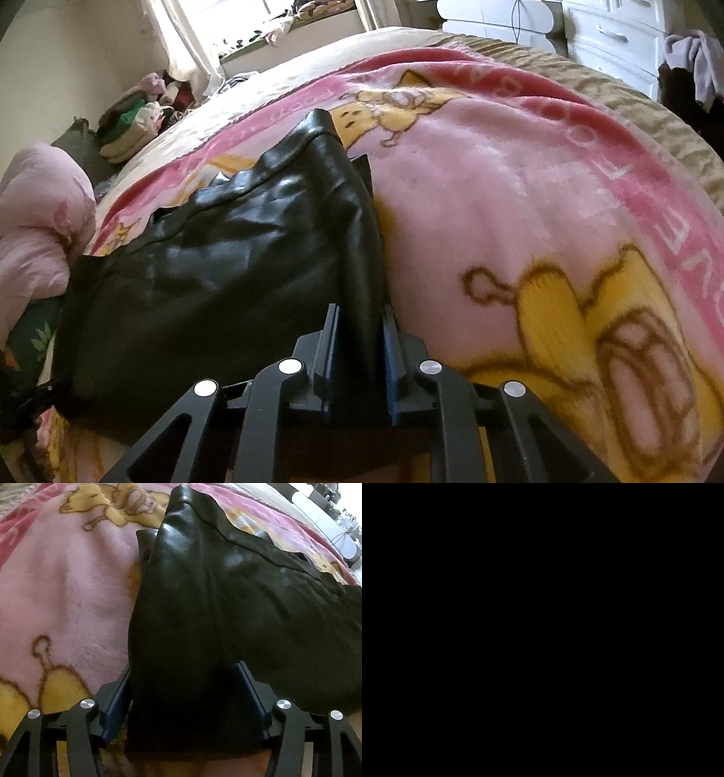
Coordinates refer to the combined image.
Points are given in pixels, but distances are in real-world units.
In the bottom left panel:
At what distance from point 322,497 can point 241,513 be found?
6.846ft

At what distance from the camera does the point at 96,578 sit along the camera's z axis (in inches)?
6.42

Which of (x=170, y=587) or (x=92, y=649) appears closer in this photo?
(x=170, y=587)

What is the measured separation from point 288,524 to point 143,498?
0.488 metres

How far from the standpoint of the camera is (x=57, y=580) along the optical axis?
0.488 feet

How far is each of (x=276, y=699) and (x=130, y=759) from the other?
0.303ft

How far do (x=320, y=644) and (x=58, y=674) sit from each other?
0.228 metres

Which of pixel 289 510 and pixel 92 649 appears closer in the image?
pixel 92 649

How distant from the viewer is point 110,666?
12.9 centimetres

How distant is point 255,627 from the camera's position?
0.142 metres

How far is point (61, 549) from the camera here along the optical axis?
168 mm

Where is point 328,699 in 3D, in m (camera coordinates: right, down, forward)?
(0.131, 0.064, 0.128)

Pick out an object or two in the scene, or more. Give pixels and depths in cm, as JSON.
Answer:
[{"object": "pink cartoon blanket", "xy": [44, 592], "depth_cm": 13.9}, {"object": "black leather garment", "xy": [232, 608], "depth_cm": 14.3}]

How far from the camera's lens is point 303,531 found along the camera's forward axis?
1.685ft

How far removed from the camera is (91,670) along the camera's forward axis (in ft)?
0.400

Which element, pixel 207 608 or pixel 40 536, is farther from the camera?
pixel 40 536

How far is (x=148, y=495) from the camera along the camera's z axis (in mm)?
285

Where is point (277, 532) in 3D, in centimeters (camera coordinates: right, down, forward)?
(24.8, -24.7, 40.3)
